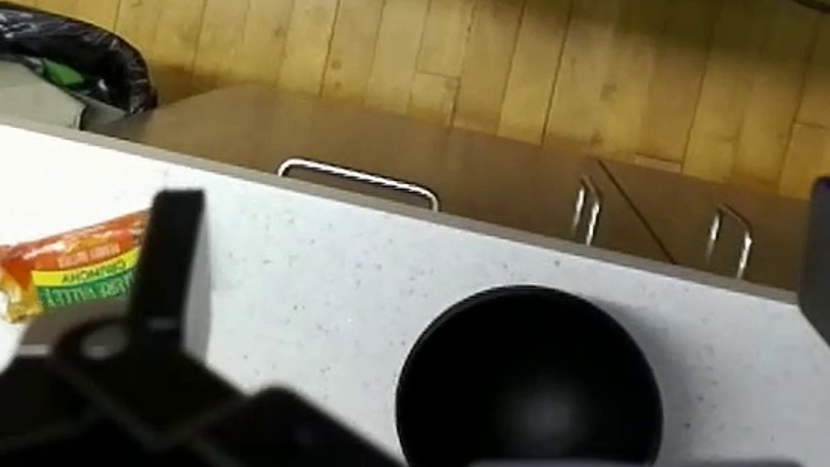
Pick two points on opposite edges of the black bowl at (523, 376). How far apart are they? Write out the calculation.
Real span ≈ 12.1 cm
Edges: (397, 389), (650, 367)
Span in the image = √((650 − 397)² + (389 − 367)²) = 254 px
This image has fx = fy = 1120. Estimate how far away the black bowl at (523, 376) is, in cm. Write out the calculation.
Distance from the camera = focal length × real span / span in the image = 1120 × 12.1 / 254 = 53.4 cm
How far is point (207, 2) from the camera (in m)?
1.552
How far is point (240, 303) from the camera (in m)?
0.604
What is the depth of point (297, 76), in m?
1.542
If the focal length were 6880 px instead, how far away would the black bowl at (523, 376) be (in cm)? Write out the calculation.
Distance from the camera = focal length × real span / span in the image = 6880 × 12.1 / 254 = 327.7 cm
